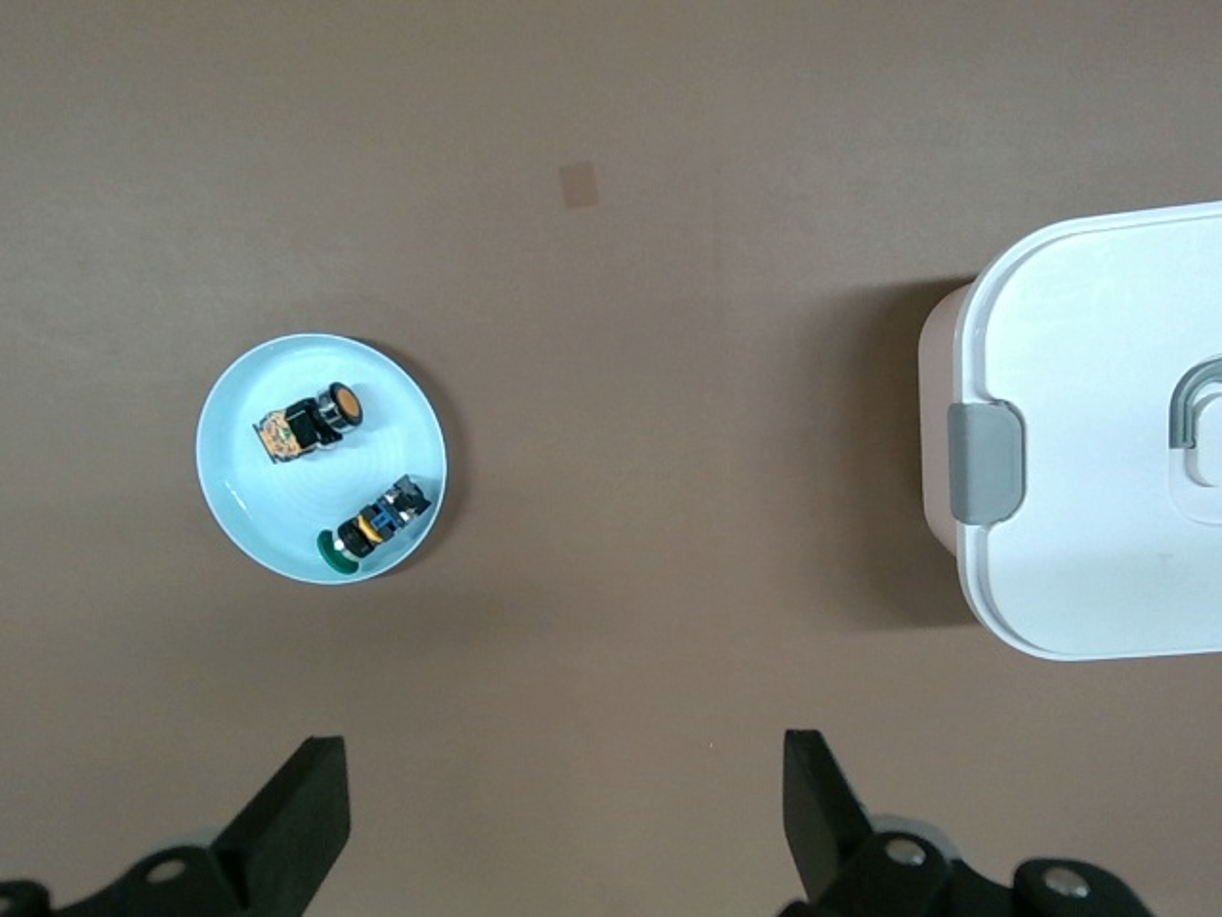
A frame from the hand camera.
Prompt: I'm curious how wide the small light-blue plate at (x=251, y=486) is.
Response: 7.3 in.

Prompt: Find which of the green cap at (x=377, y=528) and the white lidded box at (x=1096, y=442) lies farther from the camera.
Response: The green cap.

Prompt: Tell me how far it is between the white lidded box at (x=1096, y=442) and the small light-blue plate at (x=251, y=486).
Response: 21.8 in.

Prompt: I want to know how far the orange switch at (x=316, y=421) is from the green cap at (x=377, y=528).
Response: 3.4 in.

